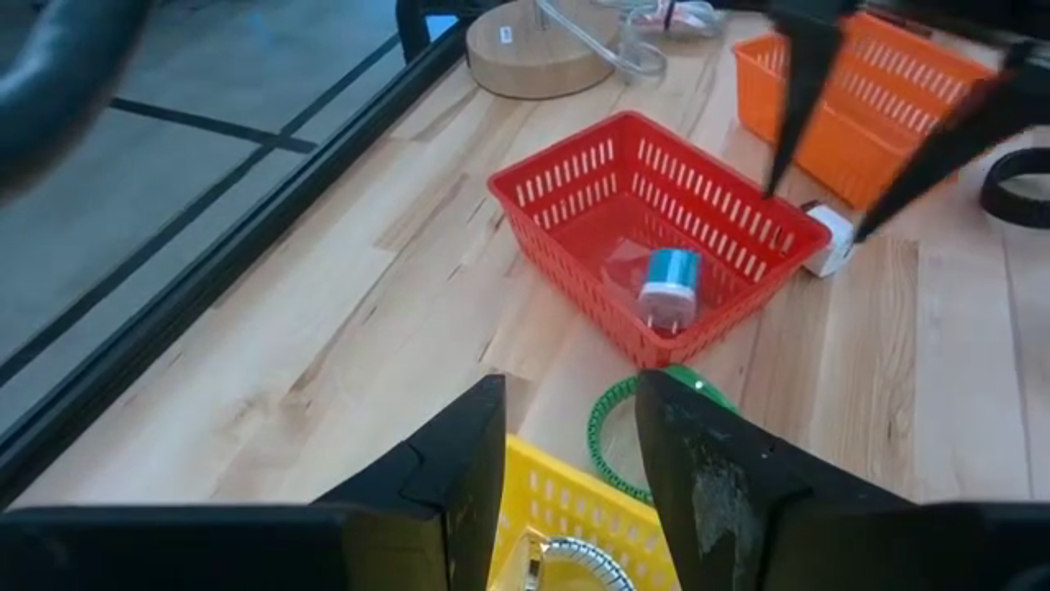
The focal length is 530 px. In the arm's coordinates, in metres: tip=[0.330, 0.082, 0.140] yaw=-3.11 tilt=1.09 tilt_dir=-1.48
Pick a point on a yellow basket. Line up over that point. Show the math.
Yellow basket: at (565, 527)
Going straight down, the gripper lands at: (591, 570)
Gap right in the picture ≈ -0.010 m
Gap up in the picture ≈ 0.015 m
Picture right, in the arm's axes = (cos(yaw), sin(yaw)) = (cos(-3.11), sin(-3.11)) = (-1.000, -0.032)
Picture up, in the arm's axes = (-sin(yaw), cos(yaw)) = (0.032, -1.000)
Move = gap right × picture right + gap up × picture up = -0.010 × (-1.000, -0.032) + 0.015 × (0.032, -1.000) = (0.010, -0.015) m
New position = tip + move = (0.330, 0.082) + (0.010, -0.015) = (0.340, 0.067) m
Length of the move = √(0.010² + (-0.015)²) = 0.018 m
Lined up before moving (within 0.02 m)? 0.018 < 0.02, so yes
